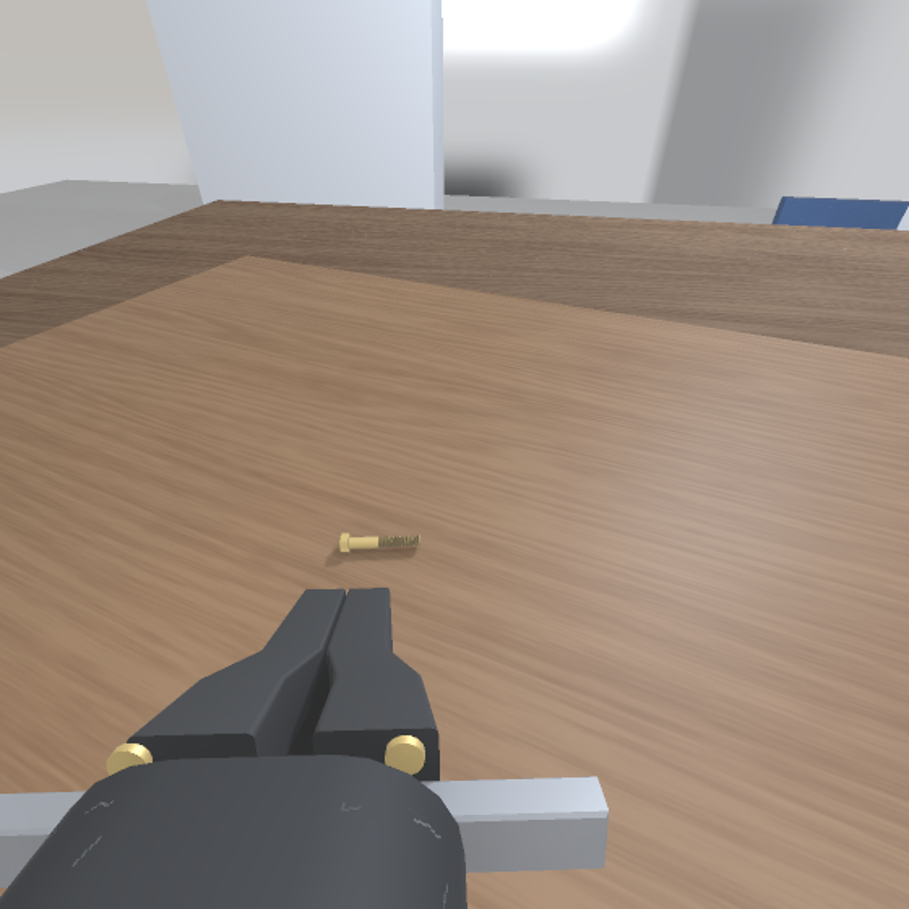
Are the gripper and point 271,559 aligned to within 2 centimeters? Write 1 for yes and 0 for no. Answer: 0
How do I reposition the tool tip sideways and up or down so it's aimed at point 728,267? In cm, please. Answer: Approximately 26 centimeters right and 12 centimeters up.
The gripper needs to line up with point 646,325; what side-to-side move does that take? In cm, please. Answer: Should be 15 centimeters right.
In the picture from the camera on the wrist, what's the up/down difference between point 646,325 and the gripper's direction line? In cm, please. Answer: Move 7 centimeters up.
Tell me the gap between the fingertips and the bolt. In cm, please. Answer: About 5 centimeters.
